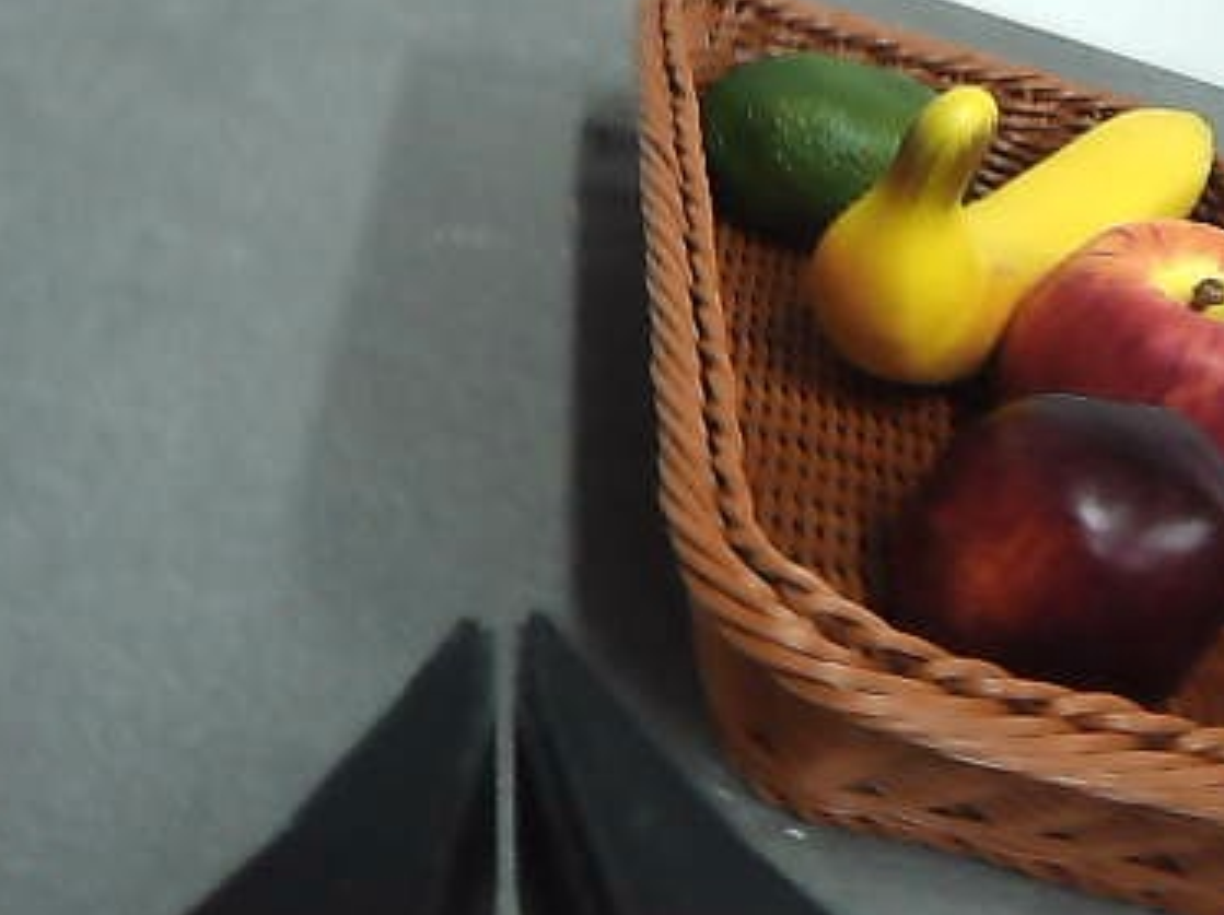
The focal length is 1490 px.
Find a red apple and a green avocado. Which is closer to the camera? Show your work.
Red apple: at (1173, 342), depth ≈ 32.7 cm
Green avocado: at (815, 139), depth ≈ 41.3 cm
Comparison: 32.7 < 41.3
Closer: red apple
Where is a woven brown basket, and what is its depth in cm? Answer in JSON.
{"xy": [746, 532], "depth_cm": 23.5}
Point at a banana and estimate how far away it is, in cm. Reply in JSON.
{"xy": [1087, 188], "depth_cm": 40.6}
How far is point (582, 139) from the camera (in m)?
0.481
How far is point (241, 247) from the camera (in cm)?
37.0
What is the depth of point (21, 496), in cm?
28.1
